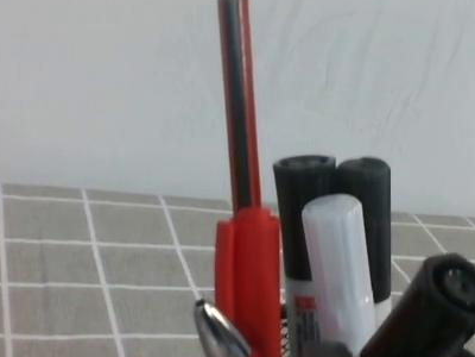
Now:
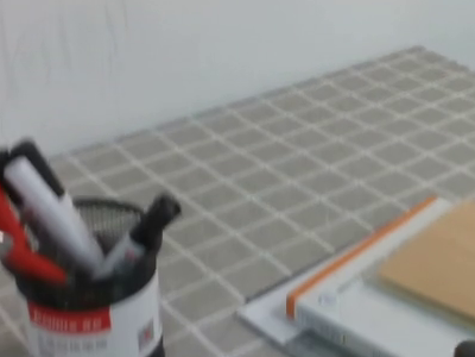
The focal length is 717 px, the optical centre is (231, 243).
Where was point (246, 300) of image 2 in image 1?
out of view
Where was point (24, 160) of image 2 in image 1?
[354, 204]
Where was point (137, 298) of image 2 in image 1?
out of view
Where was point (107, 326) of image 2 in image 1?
out of view
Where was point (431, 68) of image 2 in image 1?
out of view
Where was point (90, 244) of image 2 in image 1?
out of view
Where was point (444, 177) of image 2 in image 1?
out of view
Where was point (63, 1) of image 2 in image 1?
out of view
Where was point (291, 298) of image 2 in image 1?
out of view
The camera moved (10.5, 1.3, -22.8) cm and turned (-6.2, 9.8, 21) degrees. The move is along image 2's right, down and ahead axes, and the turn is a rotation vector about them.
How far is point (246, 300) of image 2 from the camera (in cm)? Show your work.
Match in image 1: out of view, so can't triangulate
Depth by eye ≈ 52.1 cm
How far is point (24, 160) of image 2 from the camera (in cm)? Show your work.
Match in image 1: (354, 204)
Lens distortion: small
With the camera's turn undone = (354, 204) rotated by (6.2, -9.8, -21) degrees = (197, 108)
Parallax in x = 197 − 24 = 173 px
Pixels from centre = 197 − 231 = -34 px
Depth = (focal length × move right − pixels from centre × move ahead) / parallax = (717 × 10.5 − (-34) × (-22.8)) / 173 = (7528.5 − 775.2) / 173 = 6753.3 / 173 = 39.0 cm
